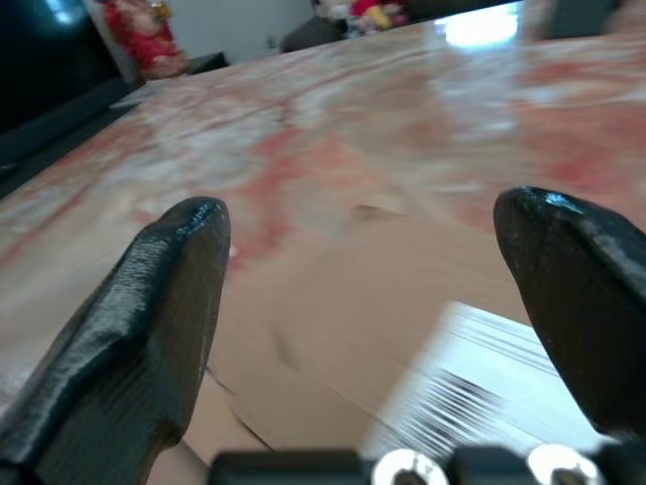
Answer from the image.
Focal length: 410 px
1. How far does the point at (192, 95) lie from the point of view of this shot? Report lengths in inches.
I'd estimate 27.6 in.
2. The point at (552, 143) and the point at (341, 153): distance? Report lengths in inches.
The distance is about 6.4 in.
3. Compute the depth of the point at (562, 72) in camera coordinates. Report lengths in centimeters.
About 38.6 cm from the camera.
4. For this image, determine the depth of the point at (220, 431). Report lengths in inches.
Estimated at 6.2 in.
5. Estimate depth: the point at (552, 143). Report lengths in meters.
Its depth is about 0.291 m.
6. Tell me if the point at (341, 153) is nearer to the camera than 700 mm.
yes
